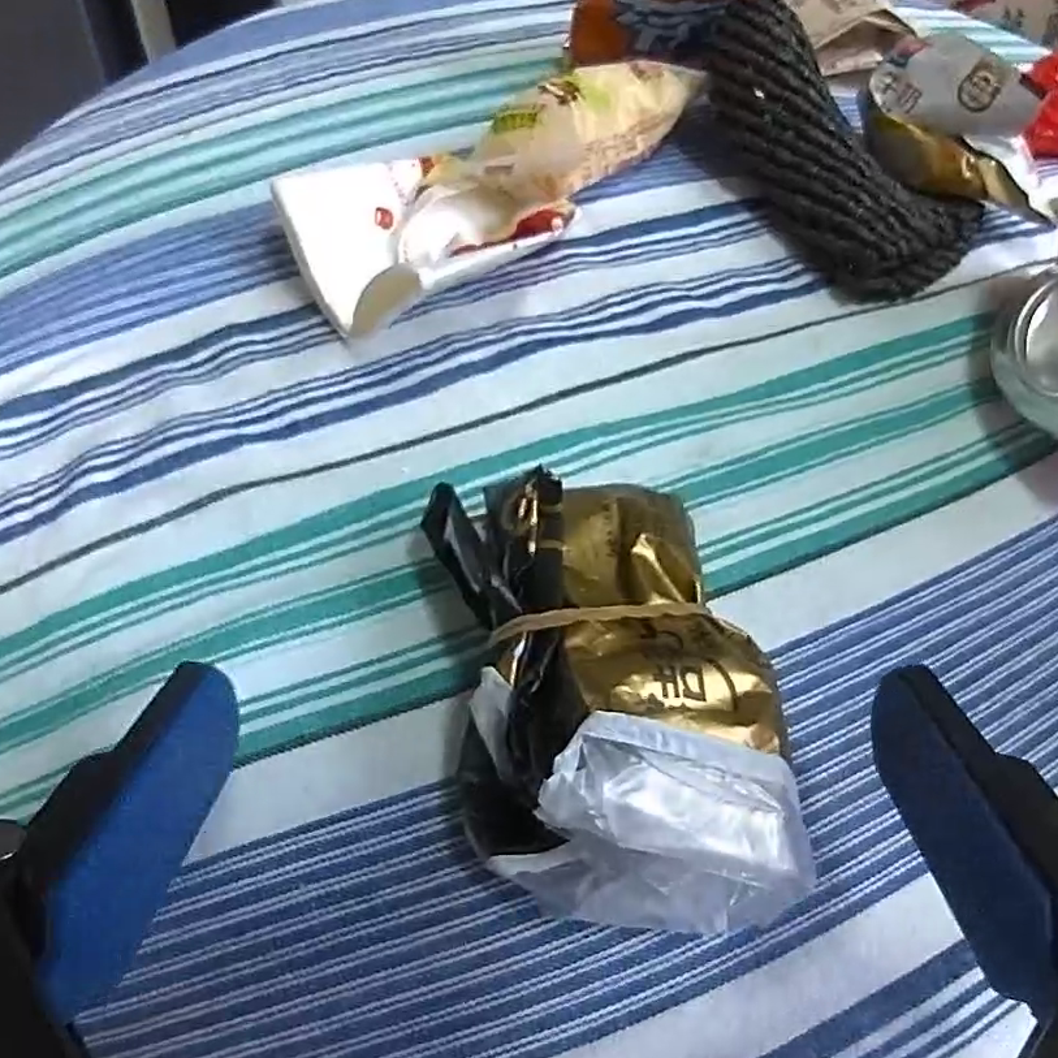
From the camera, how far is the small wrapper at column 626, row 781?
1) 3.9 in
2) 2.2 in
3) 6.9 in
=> 1)
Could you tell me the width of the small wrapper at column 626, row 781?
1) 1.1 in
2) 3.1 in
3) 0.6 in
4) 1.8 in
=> 4)
